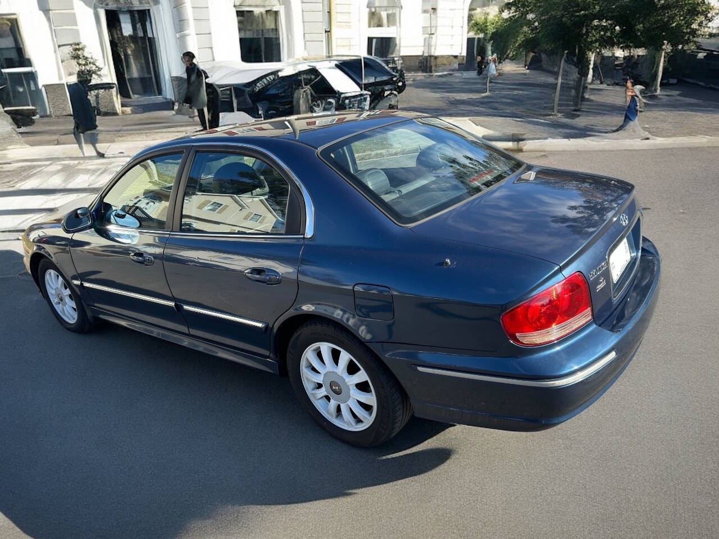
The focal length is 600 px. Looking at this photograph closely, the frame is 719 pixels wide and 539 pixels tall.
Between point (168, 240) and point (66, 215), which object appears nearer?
point (168, 240)

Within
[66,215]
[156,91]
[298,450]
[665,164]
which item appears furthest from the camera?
[156,91]

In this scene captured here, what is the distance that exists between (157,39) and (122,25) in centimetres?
113

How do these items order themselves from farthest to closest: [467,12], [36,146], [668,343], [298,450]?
[467,12] > [36,146] > [668,343] > [298,450]

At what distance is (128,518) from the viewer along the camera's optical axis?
2.91m

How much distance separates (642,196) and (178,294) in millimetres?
6237

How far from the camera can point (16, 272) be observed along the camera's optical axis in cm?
638

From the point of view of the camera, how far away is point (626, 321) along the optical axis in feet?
9.66

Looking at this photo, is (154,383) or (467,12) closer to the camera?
(154,383)

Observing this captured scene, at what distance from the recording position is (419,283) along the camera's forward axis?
271cm

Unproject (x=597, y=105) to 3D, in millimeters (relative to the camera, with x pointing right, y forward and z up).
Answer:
(6783, 17109, 4658)

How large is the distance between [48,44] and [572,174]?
17990 mm

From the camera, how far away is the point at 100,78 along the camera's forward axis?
1806 centimetres

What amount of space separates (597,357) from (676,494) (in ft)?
2.50

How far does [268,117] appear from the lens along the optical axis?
1431 cm

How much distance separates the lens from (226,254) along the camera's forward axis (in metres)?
3.40

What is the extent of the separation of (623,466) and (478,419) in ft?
2.74

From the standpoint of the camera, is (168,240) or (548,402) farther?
(168,240)

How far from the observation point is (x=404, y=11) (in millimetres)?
34250

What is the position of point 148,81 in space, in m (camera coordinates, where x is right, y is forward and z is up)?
(-7.19, 20.44, 6.40)

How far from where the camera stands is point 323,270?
2.99m

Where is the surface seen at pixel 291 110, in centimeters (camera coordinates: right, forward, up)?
(-158, 1395, 369)

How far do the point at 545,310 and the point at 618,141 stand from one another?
10.3 metres
